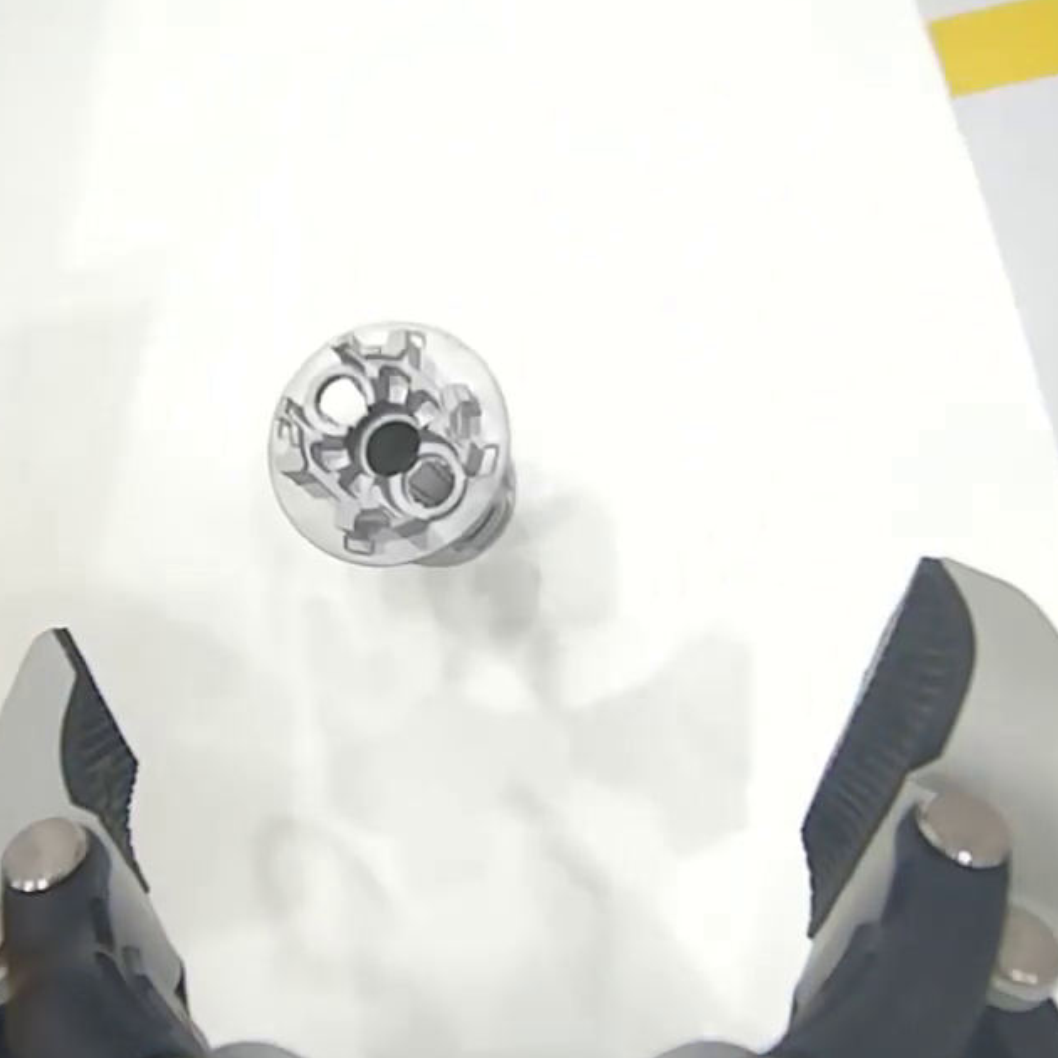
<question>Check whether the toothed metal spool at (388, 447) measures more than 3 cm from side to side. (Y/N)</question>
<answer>Y</answer>
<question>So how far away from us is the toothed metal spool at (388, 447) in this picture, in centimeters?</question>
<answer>~19.2 cm</answer>
